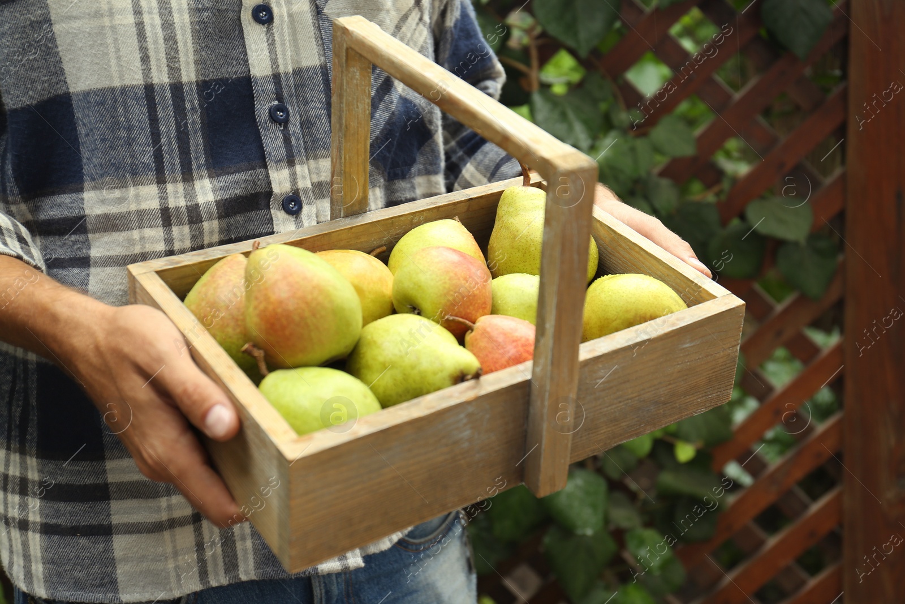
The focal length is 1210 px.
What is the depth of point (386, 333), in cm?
85.1
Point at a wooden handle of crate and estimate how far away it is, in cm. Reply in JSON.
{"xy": [559, 215], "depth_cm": 74.2}
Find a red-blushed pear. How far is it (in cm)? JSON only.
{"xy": [224, 309], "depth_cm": 85.2}
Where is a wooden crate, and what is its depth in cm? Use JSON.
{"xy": [491, 407], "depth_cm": 79.7}
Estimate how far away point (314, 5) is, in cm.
99.5
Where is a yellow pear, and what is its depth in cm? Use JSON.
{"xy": [625, 303], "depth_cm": 87.9}
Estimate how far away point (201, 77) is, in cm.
96.7
